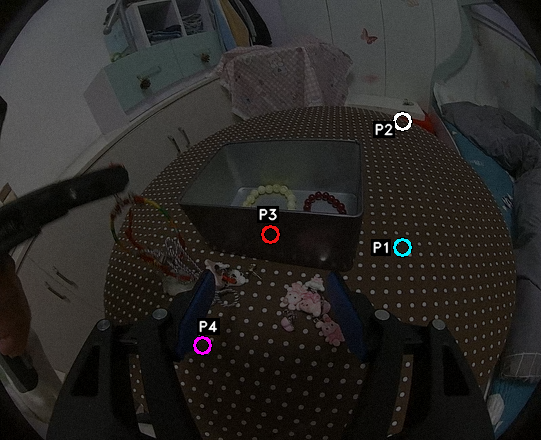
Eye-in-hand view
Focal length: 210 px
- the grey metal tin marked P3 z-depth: 150 millimeters.
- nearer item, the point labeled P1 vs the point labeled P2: The point labeled P1.
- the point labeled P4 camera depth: 142 millimeters.
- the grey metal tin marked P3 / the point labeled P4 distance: 107 millimeters.
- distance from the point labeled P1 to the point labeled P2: 285 millimeters.
